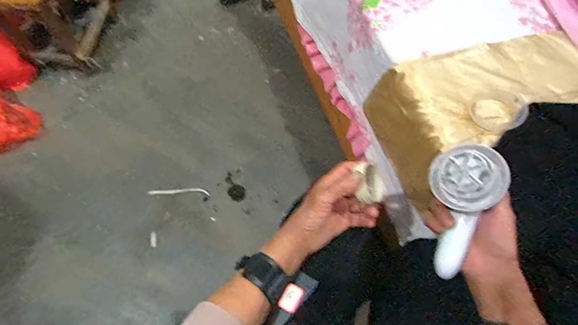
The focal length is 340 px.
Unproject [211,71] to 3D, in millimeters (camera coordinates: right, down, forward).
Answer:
(-269, -316, 1181)

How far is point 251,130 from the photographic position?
3.727 feet

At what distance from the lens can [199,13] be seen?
49.14 inches

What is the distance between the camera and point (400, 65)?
58.1cm

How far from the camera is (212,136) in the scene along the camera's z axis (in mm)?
1131

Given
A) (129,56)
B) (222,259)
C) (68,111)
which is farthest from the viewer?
(129,56)

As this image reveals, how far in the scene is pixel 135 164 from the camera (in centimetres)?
103.7

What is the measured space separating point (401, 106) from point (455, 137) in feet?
0.332

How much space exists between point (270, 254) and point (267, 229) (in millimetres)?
539

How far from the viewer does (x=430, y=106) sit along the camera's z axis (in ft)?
1.782

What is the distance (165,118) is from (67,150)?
0.297 meters

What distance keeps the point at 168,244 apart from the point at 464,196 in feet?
2.599

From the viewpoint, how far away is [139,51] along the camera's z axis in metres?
1.195

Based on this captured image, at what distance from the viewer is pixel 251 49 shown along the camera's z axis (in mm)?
1171

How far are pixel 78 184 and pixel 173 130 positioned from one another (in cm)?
31.4

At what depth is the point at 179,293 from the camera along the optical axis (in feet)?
2.946

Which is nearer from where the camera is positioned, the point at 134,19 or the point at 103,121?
the point at 103,121

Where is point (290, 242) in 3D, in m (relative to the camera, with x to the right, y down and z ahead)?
(0.001, 0.100, 0.425)

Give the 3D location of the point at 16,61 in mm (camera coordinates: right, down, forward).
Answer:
(-851, -316, 1063)

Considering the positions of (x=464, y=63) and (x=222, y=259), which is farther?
(x=222, y=259)

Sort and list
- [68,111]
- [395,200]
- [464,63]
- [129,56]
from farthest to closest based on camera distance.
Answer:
[129,56], [68,111], [395,200], [464,63]

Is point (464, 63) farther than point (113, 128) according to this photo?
No

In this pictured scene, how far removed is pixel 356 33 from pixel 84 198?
852mm
